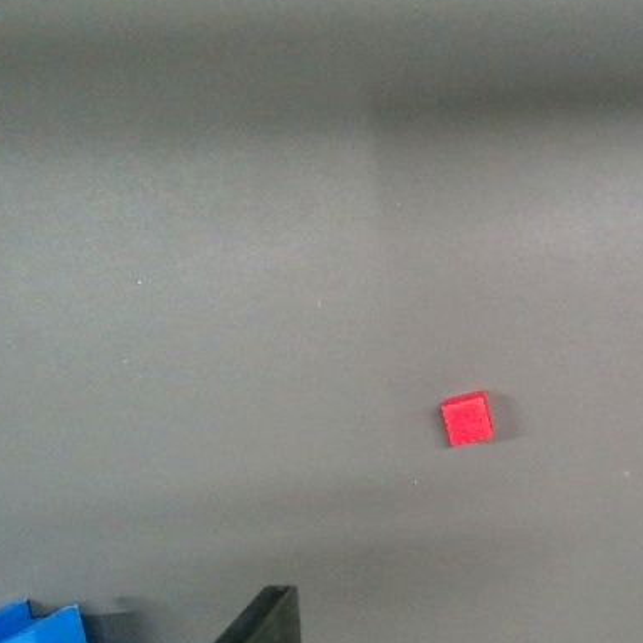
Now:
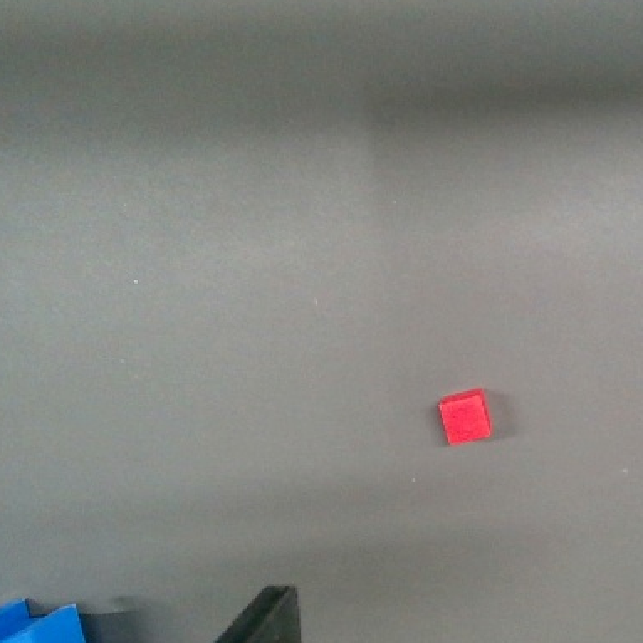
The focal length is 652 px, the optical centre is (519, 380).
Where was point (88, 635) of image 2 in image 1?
[89, 635]
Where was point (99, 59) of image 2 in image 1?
[105, 61]
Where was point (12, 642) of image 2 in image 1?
[14, 642]
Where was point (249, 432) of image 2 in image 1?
[251, 433]
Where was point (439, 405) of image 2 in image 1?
[441, 407]
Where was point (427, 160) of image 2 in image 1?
[430, 162]
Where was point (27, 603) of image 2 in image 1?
[29, 603]
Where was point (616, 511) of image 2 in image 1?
[618, 513]
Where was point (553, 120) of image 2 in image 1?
[556, 123]
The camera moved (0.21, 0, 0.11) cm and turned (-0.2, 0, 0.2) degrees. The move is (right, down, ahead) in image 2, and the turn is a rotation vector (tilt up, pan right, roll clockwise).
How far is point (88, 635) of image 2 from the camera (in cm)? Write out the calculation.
In image 1: (89, 635)
Lens distortion: too large to triangulate
Estimated depth ≈ 59.5 cm
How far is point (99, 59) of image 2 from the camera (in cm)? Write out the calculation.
In image 1: (105, 61)
Lens distortion: small
Corrected for the turn = (105, 61) rotated by (0.2, 0, -0.2) degrees = (103, 60)
Parallax in x = 103 − 99 = 4 px, too small to triangulate
Estimated depth ≈ 52.9 cm
